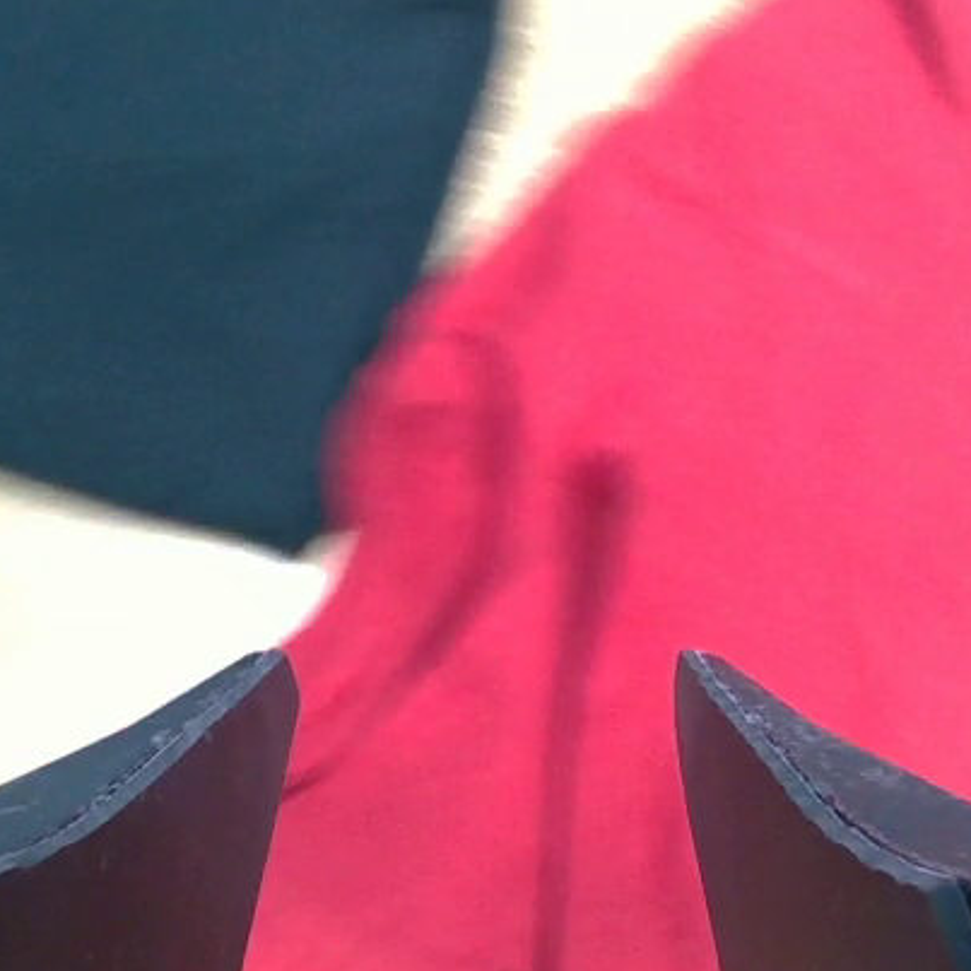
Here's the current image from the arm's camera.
Relative to my fingertips, how far to the side is the black shirt at [80, 193] in centimetres? Just the number. Use signs: + is right.
Answer:
-12.8
remaining end effector advance to the black shirt at [80, 193] in centimetres? Just the number.
Answer:
18.8
